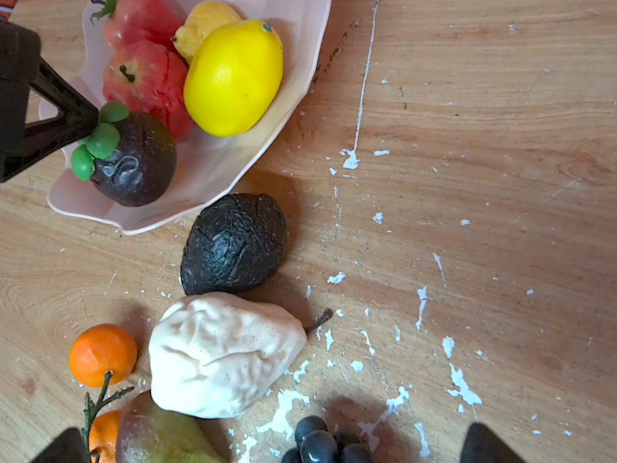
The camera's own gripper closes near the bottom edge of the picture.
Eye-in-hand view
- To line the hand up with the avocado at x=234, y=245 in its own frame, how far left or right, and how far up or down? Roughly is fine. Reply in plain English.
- In the tool frame, pointing the fingers straight at the avocado at x=234, y=245 calls for a shift of 3 cm left and 4 cm down.
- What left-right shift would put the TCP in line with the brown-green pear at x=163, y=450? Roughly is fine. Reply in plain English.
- Seen from the wrist camera, the brown-green pear at x=163, y=450 is offset from the fingertips by 7 cm left.
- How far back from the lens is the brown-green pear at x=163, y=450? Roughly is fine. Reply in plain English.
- The distance between the lens and the brown-green pear at x=163, y=450 is 23 cm.
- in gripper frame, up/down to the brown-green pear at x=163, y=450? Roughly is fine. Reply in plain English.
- The up/down offset of the brown-green pear at x=163, y=450 from the tool axis, in the gripper's frame, is 13 cm down.
